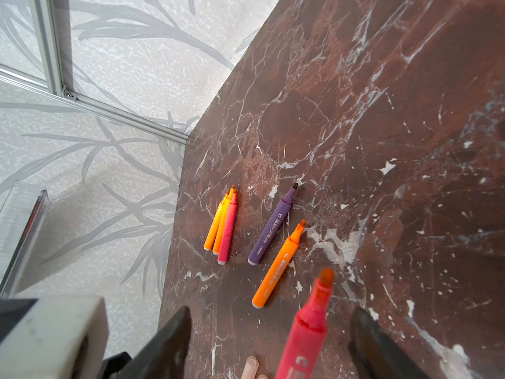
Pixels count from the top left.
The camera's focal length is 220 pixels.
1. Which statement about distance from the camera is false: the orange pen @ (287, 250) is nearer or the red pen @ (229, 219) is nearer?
the red pen is nearer
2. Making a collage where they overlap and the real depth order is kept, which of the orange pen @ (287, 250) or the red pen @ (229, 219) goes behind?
the red pen
